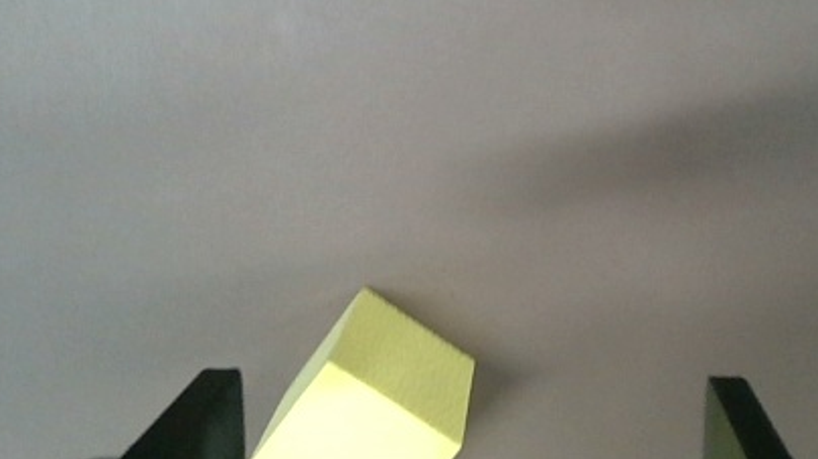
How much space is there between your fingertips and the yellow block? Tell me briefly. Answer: 143 millimetres.
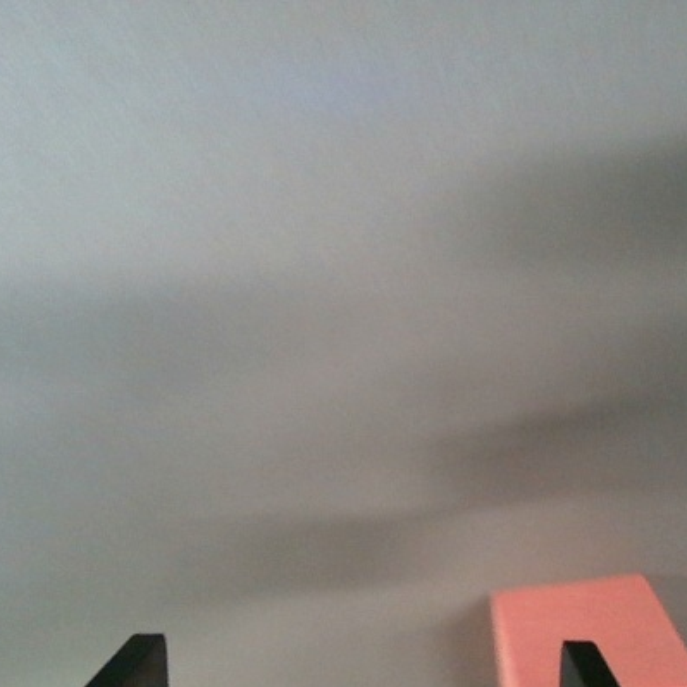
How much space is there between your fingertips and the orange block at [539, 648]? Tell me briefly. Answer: 81 millimetres.
